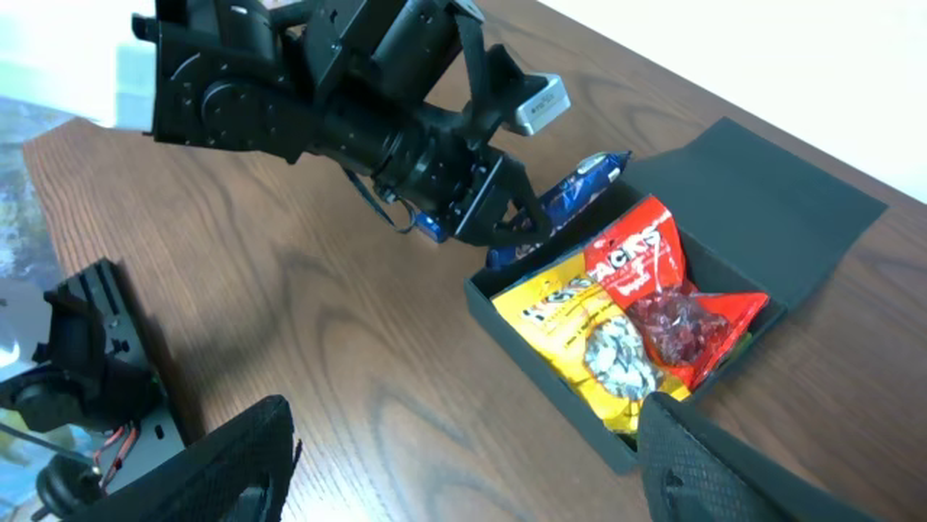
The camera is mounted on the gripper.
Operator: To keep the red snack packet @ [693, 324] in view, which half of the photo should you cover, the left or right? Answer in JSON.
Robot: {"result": "left"}
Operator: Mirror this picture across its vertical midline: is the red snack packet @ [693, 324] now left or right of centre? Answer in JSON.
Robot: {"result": "left"}
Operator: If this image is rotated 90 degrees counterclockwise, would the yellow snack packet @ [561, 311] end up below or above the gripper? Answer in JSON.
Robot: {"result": "above"}
